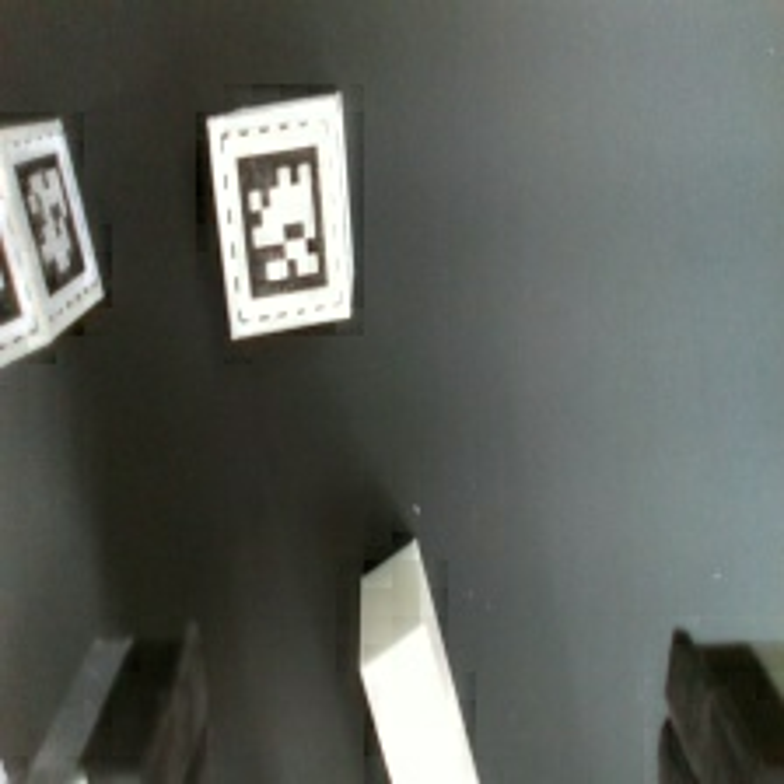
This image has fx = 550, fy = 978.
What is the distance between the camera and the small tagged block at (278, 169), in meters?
~0.135 m
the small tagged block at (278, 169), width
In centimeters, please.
~3.2 cm
